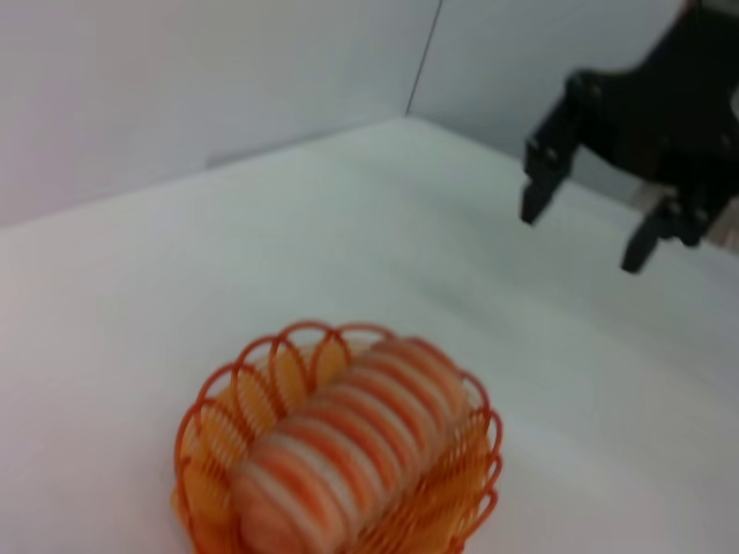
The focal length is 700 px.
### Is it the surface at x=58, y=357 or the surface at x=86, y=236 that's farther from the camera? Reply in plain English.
It would be the surface at x=86, y=236.

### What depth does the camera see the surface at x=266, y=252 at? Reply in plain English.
51.0 cm from the camera.

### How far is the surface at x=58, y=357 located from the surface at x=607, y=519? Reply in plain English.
roughly 29.5 cm

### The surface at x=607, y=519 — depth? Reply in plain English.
I'd estimate 36.6 cm.

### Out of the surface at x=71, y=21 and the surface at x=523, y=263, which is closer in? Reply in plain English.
The surface at x=71, y=21 is closest.

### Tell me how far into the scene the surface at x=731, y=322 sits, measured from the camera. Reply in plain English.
Close to 61.0 cm.

